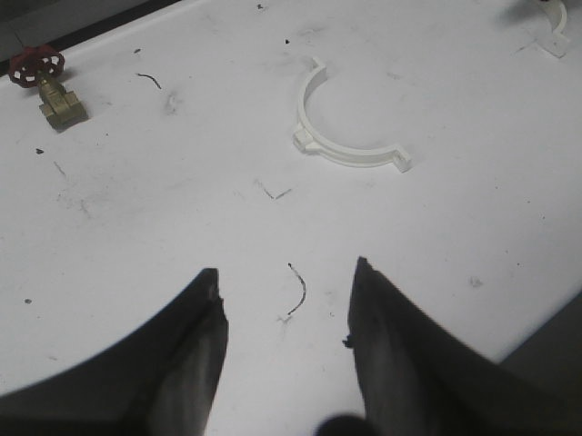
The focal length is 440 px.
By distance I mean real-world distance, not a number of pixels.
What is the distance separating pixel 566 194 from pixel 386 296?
370 millimetres

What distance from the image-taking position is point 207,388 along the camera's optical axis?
10.1cm

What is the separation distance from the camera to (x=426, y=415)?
75mm

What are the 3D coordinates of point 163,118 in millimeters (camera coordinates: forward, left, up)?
(437, 126, 78)

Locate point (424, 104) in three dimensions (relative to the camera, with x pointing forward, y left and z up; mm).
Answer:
(447, -132, 93)

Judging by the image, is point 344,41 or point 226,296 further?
point 344,41

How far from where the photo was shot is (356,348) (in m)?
0.117

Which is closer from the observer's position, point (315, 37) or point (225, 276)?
point (225, 276)

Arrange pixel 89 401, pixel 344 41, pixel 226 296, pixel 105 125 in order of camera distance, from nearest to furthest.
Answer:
pixel 89 401 < pixel 226 296 < pixel 105 125 < pixel 344 41

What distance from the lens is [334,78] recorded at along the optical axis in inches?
18.26

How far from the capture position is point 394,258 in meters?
0.368

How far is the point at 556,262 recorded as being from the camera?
0.367 meters

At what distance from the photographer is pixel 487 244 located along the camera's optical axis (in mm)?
374

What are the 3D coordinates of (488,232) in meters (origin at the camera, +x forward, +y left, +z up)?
(0.380, -0.167, -0.029)

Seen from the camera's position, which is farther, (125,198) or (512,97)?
(512,97)

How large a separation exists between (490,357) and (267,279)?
175 mm

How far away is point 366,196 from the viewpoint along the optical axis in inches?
15.60

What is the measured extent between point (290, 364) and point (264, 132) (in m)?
0.213

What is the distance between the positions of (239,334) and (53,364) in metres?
0.135

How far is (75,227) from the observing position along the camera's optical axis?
1.246 feet

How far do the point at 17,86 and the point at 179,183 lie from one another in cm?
20.8

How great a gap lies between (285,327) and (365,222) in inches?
4.38

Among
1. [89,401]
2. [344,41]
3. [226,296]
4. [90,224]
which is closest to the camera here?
[89,401]
